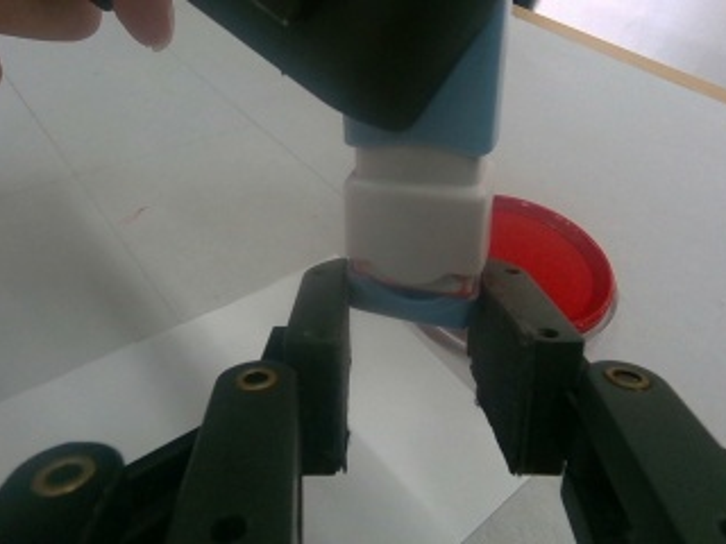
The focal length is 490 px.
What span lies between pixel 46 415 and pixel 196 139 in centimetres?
15.1

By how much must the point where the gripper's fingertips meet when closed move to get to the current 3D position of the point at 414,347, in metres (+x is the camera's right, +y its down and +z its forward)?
(0.008, 0.020, 0.057)

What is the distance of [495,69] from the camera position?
0.072m

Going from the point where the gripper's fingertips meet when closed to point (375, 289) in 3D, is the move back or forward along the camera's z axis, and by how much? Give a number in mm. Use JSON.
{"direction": "back", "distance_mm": 23}

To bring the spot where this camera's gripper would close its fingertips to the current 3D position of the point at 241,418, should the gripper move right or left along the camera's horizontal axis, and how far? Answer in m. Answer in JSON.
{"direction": "left", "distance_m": 0.024}

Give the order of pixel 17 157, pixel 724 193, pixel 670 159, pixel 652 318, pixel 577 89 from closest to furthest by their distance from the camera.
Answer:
pixel 652 318, pixel 17 157, pixel 724 193, pixel 670 159, pixel 577 89

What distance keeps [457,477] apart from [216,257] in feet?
0.384

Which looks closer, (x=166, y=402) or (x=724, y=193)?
(x=166, y=402)

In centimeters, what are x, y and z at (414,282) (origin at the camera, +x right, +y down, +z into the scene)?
(0.9, 0.2, 8.8)

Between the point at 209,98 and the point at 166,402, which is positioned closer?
the point at 166,402

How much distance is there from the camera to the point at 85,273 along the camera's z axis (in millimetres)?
179

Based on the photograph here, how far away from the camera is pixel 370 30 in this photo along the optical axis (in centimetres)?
6.1

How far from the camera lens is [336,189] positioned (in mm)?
230

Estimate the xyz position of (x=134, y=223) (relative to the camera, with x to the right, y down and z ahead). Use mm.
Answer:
(-92, -20, 199)

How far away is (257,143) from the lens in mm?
249

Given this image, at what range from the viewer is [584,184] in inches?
9.97

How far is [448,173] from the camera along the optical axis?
0.082 meters

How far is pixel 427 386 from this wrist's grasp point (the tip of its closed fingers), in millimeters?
57

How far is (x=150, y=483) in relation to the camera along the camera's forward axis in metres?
0.063

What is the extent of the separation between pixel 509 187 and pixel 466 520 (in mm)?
163

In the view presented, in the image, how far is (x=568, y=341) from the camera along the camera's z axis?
0.229 ft

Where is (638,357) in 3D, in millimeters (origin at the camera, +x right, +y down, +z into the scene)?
(99, 31, 176)

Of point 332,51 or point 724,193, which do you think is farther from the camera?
point 724,193

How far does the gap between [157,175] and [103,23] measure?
17.9cm

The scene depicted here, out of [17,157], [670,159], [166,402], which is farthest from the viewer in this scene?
[670,159]

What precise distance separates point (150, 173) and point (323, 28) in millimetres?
186

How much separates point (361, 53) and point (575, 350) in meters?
0.050
